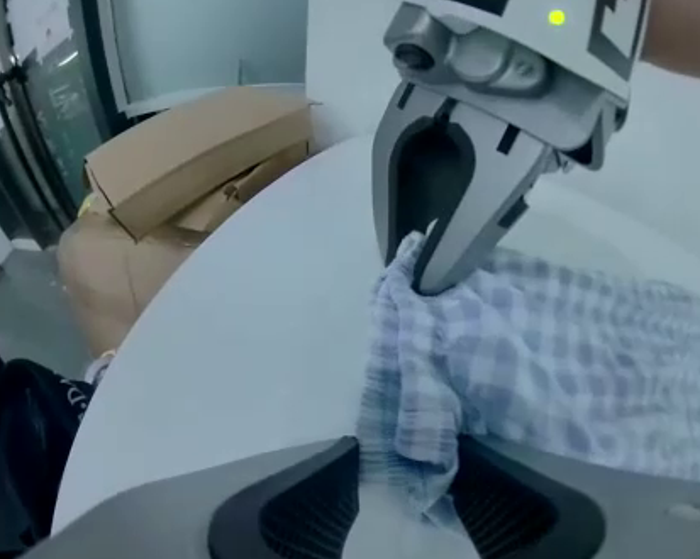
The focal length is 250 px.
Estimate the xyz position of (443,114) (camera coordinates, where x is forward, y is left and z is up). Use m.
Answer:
(0.112, -0.042, 0.083)

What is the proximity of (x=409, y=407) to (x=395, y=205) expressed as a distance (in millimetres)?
111

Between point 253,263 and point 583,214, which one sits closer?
point 253,263

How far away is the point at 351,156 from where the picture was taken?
33.3 centimetres

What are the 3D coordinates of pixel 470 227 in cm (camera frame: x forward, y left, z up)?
(11.1, -5.5, 2.6)

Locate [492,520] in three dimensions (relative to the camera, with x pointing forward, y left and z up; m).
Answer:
(0.049, -0.040, -0.073)

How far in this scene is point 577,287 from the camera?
0.457ft

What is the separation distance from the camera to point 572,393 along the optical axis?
0.09m

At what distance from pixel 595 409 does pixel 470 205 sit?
123mm

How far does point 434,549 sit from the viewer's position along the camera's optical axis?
0.219 ft

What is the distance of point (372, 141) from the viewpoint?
380mm

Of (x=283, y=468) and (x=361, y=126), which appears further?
(x=361, y=126)

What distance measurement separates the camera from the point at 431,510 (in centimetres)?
8.3

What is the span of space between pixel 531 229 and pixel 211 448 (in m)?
0.31

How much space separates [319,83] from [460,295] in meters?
0.41

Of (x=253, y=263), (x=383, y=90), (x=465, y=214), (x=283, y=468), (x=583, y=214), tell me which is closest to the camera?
(x=283, y=468)

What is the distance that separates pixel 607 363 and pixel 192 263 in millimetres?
290

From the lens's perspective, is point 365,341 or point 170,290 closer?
point 365,341

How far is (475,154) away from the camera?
102 millimetres

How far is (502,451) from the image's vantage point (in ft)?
0.20

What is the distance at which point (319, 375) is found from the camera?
0.13 metres

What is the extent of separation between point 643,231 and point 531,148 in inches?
17.85

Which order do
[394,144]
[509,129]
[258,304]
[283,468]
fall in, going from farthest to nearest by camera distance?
[258,304] > [394,144] > [509,129] > [283,468]
